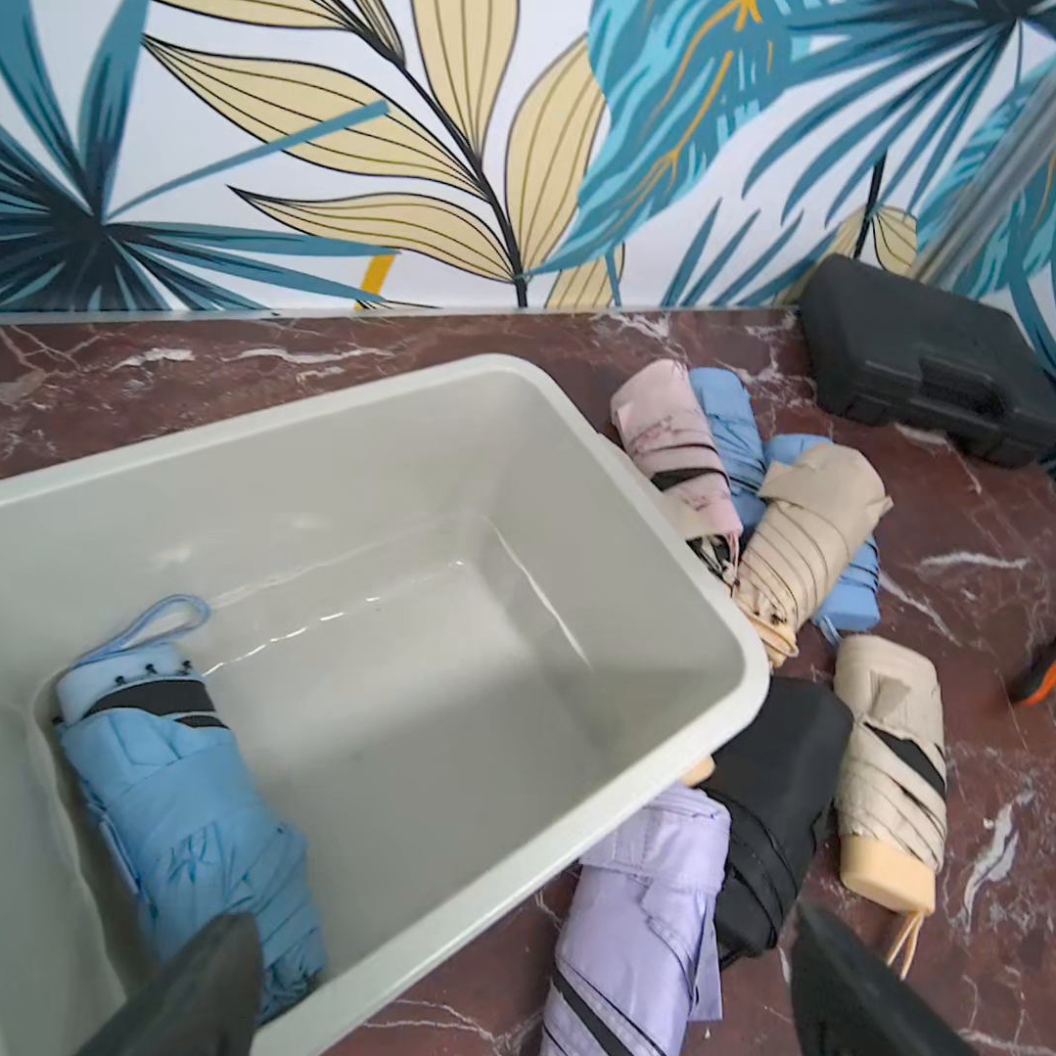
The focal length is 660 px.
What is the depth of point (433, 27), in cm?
46.1
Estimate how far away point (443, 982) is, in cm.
32.0
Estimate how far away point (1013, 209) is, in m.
0.744
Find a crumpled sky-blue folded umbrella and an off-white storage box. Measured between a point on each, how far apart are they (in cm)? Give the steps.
Crumpled sky-blue folded umbrella: pixel (191, 824), depth ≈ 27.6 cm
Off-white storage box: pixel (394, 458), depth ≈ 34.0 cm
Difference across the image ≈ 17.0 cm
Depth difference = 34.0 - 27.6 = 6.4 cm
Straight-line distance = √(difference across the image² + depth difference²) = √(17.0² + 6.4²) = 18.2 cm
